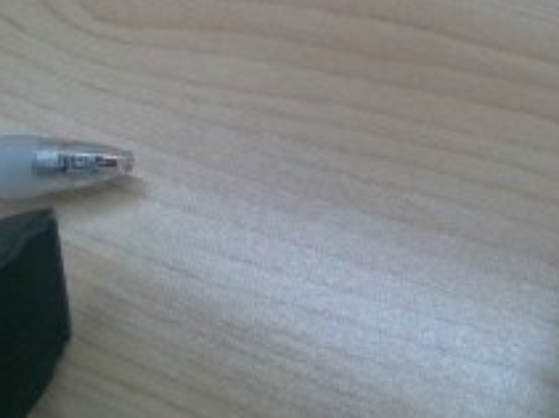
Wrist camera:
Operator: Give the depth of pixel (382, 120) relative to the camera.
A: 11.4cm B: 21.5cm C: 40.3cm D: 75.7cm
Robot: A
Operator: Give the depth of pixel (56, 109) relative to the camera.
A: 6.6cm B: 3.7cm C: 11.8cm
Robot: C
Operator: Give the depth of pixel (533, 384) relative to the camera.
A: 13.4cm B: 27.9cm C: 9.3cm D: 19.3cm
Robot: C
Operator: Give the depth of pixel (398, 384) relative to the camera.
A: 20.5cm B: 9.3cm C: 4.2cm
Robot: B
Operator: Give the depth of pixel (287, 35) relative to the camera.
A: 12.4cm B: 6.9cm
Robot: A
